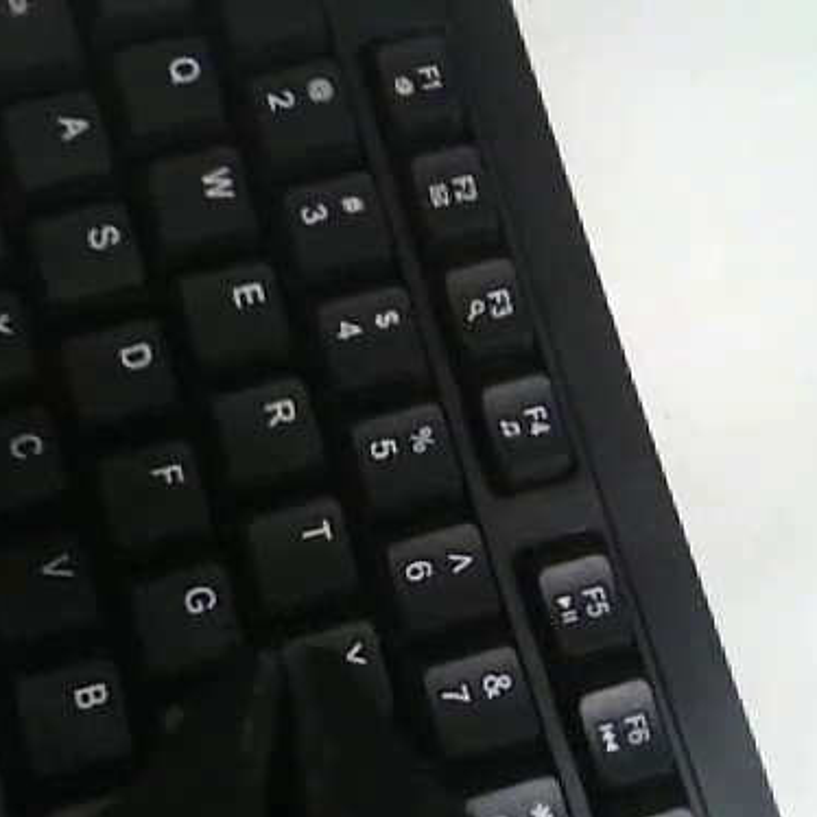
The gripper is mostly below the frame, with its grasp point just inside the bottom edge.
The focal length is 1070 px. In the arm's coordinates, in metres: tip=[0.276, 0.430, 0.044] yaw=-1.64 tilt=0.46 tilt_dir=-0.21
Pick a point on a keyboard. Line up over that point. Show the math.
Keyboard: pixel (119, 344)
Where the gripper would land: (258, 736)
Error right in the image ≈ -0.022 m
Error up in the image ≈ 0.057 m
Image right, in the arm's axes = (cos(yaw), sin(yaw)) = (cos(-1.64), sin(-1.64)) = (-0.069, -0.998)
Image up, in the arm's axes = (-sin(yaw), cos(yaw)) = (0.998, -0.069)
Move = error right × image right + error up × image up = -0.022 × (-0.069, -0.998) + 0.057 × (0.998, -0.069) = (0.058, 0.018) m
Goal = tip + move = (0.276, 0.430) + (0.058, 0.018) = (0.334, 0.448) m
Distance to move = √(0.058² + 0.018²) = 0.061 m
Already lined up (within 0.02 m)? 0.061 ≥ 0.02, so no
